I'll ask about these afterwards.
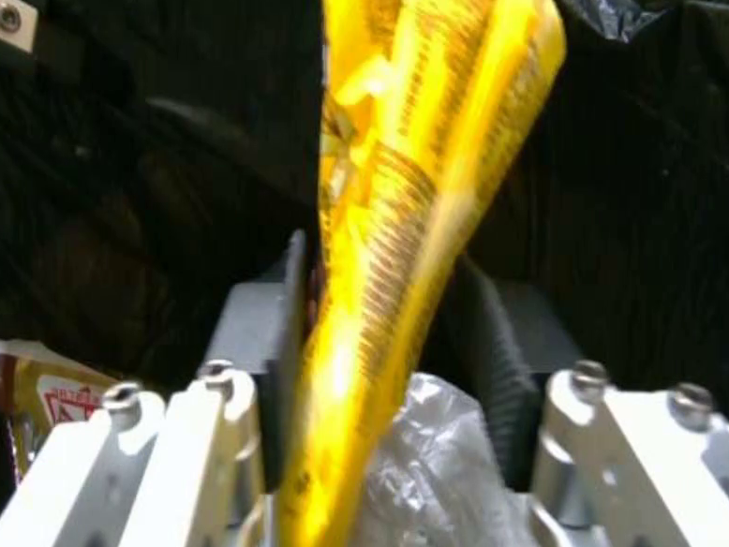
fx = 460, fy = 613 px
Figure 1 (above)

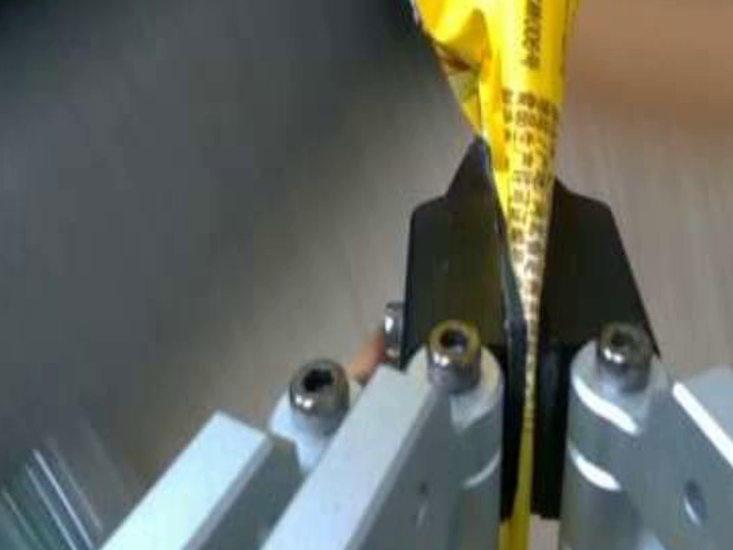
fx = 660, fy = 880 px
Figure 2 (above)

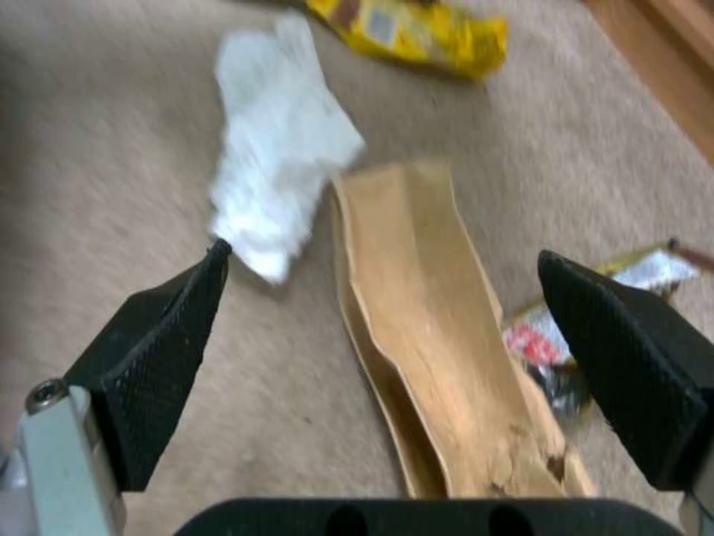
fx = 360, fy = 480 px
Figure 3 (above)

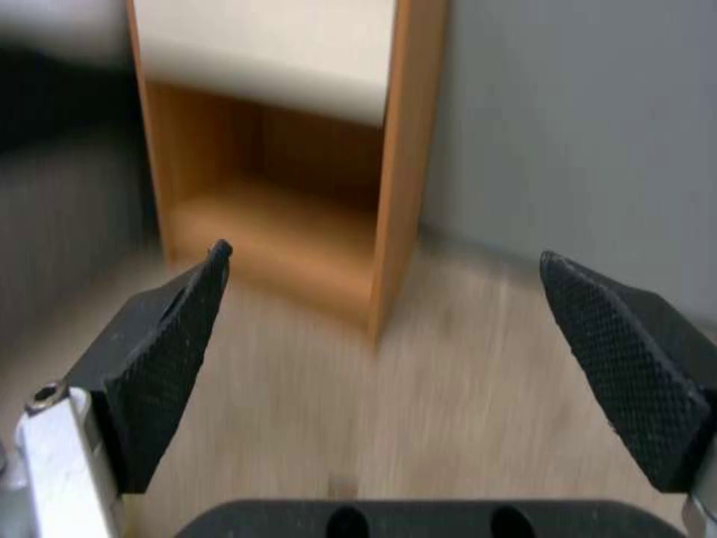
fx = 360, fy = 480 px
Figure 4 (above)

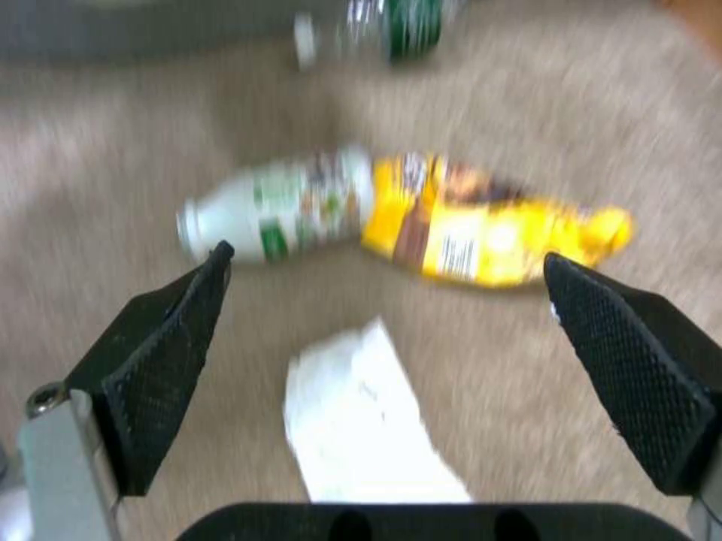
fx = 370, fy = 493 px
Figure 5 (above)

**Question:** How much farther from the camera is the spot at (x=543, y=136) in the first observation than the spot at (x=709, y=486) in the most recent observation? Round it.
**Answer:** 14 centimeters

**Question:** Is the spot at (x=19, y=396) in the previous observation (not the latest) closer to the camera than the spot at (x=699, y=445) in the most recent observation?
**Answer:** Nope

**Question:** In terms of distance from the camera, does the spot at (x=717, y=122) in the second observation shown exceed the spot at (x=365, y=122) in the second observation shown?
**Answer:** Nope

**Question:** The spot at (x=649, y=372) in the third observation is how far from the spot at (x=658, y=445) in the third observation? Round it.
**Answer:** 1 centimeter

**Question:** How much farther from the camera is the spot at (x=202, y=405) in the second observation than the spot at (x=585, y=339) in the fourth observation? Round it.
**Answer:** 31 centimeters

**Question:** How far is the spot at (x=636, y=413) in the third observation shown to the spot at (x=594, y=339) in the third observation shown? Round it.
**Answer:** 2 centimeters

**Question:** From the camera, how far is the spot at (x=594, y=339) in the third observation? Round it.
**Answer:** 10 centimeters

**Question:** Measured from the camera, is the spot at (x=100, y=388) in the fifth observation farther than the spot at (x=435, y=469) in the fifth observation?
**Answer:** Nope

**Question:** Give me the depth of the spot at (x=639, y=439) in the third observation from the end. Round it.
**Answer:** 8 centimeters

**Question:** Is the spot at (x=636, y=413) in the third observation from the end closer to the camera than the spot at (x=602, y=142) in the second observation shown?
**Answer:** Yep

